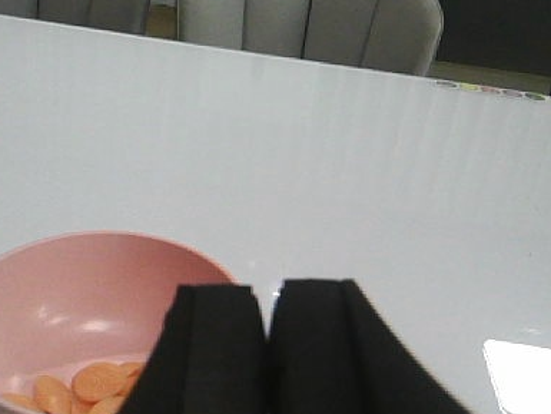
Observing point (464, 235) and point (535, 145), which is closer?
point (464, 235)

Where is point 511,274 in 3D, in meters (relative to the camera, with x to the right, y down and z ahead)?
(0.169, 0.047, 0.522)

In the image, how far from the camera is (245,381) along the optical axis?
94mm

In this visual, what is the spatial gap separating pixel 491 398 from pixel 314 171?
27.0 cm

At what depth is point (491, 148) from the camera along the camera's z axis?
72.5 centimetres

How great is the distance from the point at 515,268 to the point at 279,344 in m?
0.462

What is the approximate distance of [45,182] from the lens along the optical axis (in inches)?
21.13

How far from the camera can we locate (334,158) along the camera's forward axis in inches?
25.71

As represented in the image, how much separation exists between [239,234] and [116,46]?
0.432 m

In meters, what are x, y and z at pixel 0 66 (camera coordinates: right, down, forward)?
(-0.294, -0.150, 0.737)

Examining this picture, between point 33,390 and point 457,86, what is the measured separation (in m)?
0.681

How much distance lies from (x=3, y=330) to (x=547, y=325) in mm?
333

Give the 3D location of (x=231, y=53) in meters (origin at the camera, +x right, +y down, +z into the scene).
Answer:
(-0.057, -0.196, 0.887)

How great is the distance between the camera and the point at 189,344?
10.0cm

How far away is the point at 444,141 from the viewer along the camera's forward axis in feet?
2.374

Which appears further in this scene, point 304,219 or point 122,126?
point 122,126

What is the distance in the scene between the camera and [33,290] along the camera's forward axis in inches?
14.42

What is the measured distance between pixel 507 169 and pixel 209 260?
0.410 meters

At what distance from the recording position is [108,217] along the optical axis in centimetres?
50.7

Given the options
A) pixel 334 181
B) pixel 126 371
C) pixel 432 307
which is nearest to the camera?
pixel 126 371

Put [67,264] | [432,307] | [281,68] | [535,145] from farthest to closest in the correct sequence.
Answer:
[281,68], [535,145], [432,307], [67,264]

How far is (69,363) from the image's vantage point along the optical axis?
0.367 m

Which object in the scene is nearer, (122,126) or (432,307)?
(432,307)
